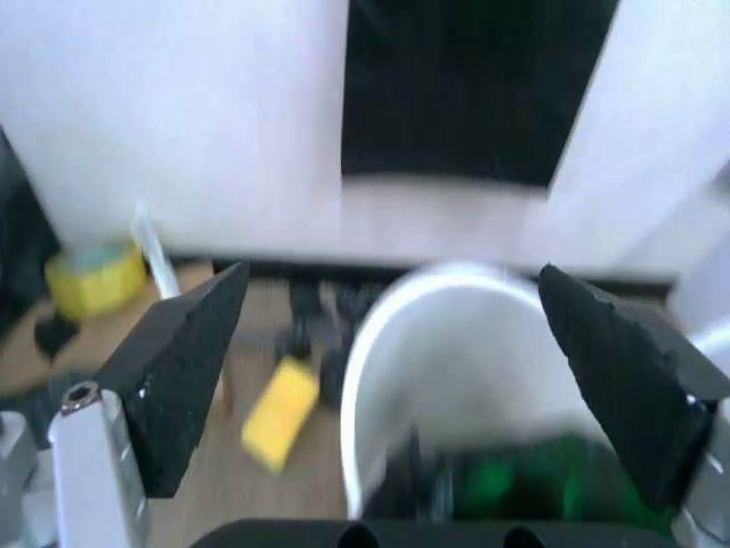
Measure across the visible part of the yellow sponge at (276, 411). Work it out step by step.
Actual size ≈ 6.8 cm
Endpoints: (258, 402), (302, 424)
Size in the image = sqrt((302 - 258)^2 + (424 - 402)^2) = 49 px
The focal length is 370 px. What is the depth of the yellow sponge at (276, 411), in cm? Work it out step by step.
Distance from the camera = focal length * actual size / size in the image = 370 * 6.8 / 49 = 51.3 cm
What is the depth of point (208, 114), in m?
0.50
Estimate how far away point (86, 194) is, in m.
0.55
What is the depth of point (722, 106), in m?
0.53
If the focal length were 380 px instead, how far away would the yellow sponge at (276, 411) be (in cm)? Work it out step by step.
Distance from the camera = focal length * actual size / size in the image = 380 * 6.8 / 49 = 52.7 cm
